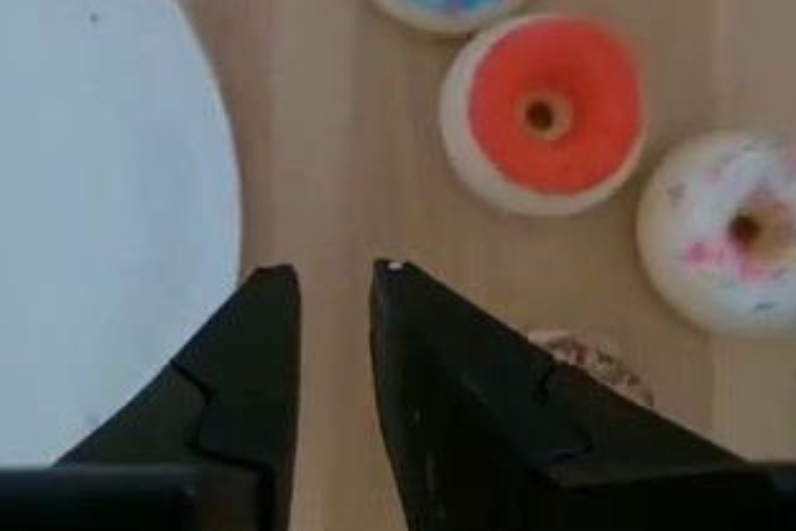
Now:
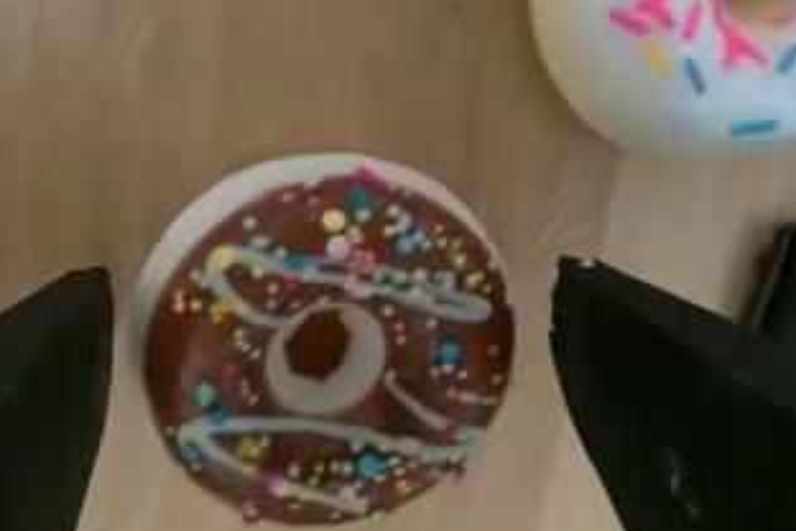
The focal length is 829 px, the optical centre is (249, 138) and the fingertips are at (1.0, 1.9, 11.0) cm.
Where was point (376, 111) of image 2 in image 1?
[573, 312]
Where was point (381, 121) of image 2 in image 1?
[576, 317]
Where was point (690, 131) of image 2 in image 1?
[733, 311]
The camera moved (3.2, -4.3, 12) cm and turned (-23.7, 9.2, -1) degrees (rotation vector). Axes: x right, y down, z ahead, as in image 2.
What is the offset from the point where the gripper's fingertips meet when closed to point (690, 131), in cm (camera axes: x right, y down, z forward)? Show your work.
Same point in image 1: (733, 311)
Lens distortion: small
With the camera's turn undone = (733, 311) rotated by (23.7, -9.2, 1) degrees = (567, -31)
Disparity in y = -31 - 131 = -162 px
Pixels from centre = -31 - 138 = -169 px
Depth = (focal length × move down - pixels from centre × move ahead) / disparity = (829 × (-4.3) - (-169) × 12) / (-162) = (-3564.7 - (-2028)) / (-162) = -1536.7 / (-162) = 9.5 cm
Right of the camera = (x - centre x) × depth / focal length = (690 - 249) × 9.5 / 829 = 5.1 cm
Down from the camera = (y - centre y) × depth / focal length = (131 - 138) × 9.5 / 829 = -0.1 cm
From the fingertips = (right, down, depth) - fingertips = (5.1, -0.1, 9.5) - (1.0, 1.9, 11.0) = (4.1, -2.0, -1.5) cm
Would closing now pinch that exact spot? no
